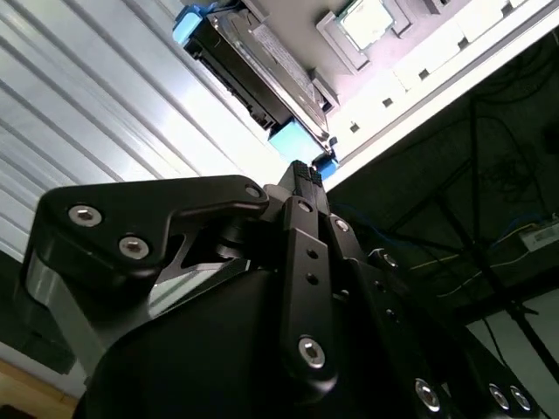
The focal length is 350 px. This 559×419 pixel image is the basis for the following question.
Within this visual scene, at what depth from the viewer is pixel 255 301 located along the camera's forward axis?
80 mm

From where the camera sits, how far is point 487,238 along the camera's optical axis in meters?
1.391

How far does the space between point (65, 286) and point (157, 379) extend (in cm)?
3.1

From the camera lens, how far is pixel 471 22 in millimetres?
300

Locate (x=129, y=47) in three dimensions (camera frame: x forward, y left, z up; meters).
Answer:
(0.326, 0.142, 0.153)

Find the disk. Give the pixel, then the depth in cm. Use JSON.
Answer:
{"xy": [254, 65], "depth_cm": 18.3}

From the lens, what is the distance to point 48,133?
1.234 ft

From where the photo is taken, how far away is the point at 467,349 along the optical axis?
0.301 feet

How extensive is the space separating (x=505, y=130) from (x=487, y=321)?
904 millimetres

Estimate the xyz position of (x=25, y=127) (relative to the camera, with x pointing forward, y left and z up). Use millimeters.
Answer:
(374, 277, 89)

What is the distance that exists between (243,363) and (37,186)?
454mm

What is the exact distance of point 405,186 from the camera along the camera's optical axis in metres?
1.298

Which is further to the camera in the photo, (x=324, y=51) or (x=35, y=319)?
(x=324, y=51)

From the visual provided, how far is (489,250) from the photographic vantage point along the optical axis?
143.5 cm

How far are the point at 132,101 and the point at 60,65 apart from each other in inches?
2.90

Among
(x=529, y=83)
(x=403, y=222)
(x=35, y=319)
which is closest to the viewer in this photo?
(x=35, y=319)

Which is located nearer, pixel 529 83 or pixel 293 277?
pixel 293 277

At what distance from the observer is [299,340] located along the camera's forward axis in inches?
2.59
